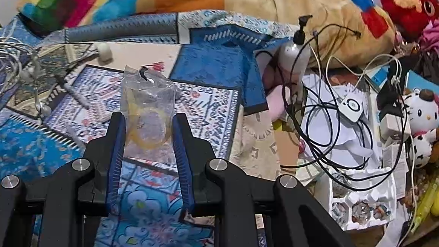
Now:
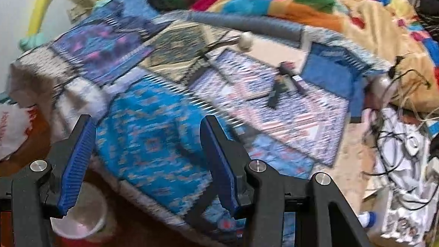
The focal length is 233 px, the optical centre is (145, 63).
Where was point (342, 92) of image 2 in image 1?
[229, 82]
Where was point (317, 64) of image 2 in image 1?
[193, 56]
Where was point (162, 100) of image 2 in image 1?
[21, 141]
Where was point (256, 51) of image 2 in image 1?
[118, 60]
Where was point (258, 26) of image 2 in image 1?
[127, 28]
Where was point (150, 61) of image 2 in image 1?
[15, 99]
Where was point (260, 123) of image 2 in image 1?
hidden
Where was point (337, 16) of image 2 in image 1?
out of view
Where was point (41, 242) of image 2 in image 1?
on the gripper
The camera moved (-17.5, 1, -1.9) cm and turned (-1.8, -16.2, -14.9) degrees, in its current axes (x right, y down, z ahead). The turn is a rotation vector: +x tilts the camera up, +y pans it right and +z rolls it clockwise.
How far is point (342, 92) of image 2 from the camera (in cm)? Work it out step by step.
Same point in image 1: (229, 82)
Lens distortion: too large to triangulate
Depth by eye ≈ 35.4 cm
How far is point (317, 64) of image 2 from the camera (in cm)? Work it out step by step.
Same point in image 1: (193, 56)
Lens distortion: too large to triangulate
Depth by eye ≈ 43.0 cm
